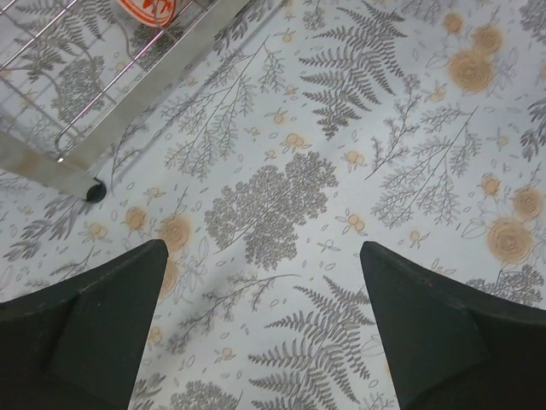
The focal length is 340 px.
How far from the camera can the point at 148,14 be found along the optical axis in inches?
11.78

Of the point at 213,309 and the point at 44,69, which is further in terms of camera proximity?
the point at 44,69

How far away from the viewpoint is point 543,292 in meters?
0.299

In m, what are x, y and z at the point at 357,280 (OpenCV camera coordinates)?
(0.082, 0.065, 0.300)

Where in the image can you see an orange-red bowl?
(149, 8)

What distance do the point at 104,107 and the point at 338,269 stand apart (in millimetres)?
274

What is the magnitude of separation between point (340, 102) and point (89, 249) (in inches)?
10.86

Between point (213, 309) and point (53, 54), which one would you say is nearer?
point (213, 309)

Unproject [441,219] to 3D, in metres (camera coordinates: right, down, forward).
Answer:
(0.163, 0.010, 0.310)

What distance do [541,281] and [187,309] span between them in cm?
32.1

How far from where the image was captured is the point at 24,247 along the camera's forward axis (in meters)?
0.303

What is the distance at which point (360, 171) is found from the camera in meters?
0.317

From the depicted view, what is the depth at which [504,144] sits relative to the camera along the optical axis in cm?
32.2

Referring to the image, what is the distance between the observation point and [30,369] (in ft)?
0.216

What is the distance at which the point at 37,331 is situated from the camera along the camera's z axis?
0.222ft

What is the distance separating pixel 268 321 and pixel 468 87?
0.301 meters

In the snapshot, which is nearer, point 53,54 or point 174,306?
point 174,306

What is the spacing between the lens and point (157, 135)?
322 mm
